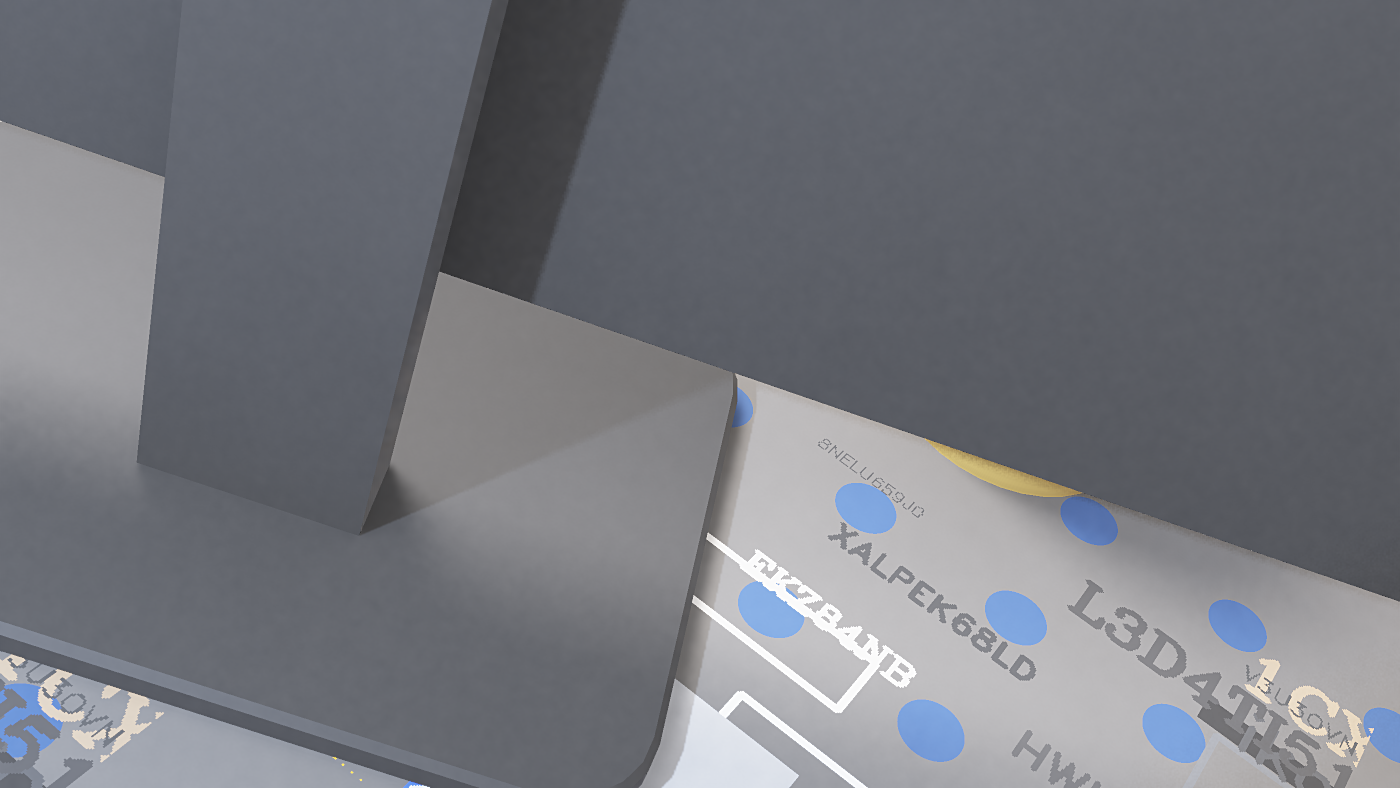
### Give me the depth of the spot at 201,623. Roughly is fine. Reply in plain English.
384 millimetres.

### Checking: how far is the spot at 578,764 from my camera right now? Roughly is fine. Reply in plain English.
Maybe 388 millimetres.

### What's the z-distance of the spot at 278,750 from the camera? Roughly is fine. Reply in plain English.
That's 380 millimetres.

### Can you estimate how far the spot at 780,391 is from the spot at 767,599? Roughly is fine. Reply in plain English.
About 78 millimetres, straight-line.

